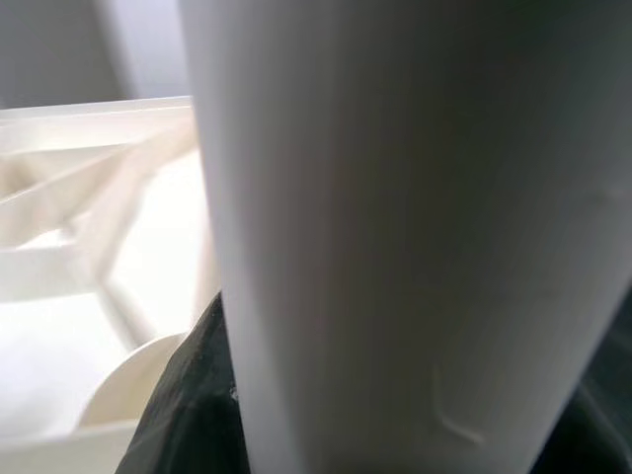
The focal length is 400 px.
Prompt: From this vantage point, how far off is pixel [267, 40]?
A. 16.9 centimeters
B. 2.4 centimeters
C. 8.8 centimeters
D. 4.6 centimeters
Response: D. 4.6 centimeters

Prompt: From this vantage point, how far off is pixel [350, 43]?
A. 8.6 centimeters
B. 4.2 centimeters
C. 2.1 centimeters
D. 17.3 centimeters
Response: B. 4.2 centimeters

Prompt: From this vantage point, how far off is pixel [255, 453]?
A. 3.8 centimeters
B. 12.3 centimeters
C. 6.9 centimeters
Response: C. 6.9 centimeters

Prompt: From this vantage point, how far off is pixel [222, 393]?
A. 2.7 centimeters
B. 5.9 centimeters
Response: B. 5.9 centimeters

